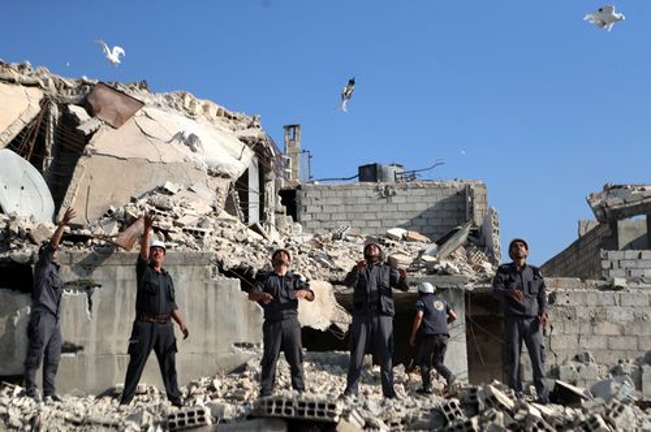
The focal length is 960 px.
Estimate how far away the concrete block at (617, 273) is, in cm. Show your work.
Opposite edges: (602, 274), (629, 273)
Real size ≈ 42.2 cm
Apparent size = √((629 - 602)² + (274 - 273)²) = 27 px
Depth = focal length × real size / apparent size = 960 × 42.2 / 27 = 1500.4 cm
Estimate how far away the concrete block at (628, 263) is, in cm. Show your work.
Opposite edges: (618, 261), (640, 261)
Real size ≈ 34.2 cm
Apparent size = 640 - 618 = 22 px
Depth = focal length × real size / apparent size = 960 × 34.2 / 22 = 1492.4 cm
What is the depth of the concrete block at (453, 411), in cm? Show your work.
Opposite edges: (448, 399), (459, 421)
Real size ≈ 19.0 cm
Apparent size = √((459 - 448)² + (421 - 399)²) = 25 px
Depth = focal length × real size / apparent size = 960 × 19.0 / 25 = 729.6 cm
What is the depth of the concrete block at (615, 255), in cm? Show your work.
Opposite edges: (602, 255), (625, 254)
Real size ≈ 34.5 cm
Apparent size = √((625 - 602)² + (255 - 254)²) = 23 px
Depth = focal length × real size / apparent size = 960 × 34.5 / 23 = 1440.0 cm
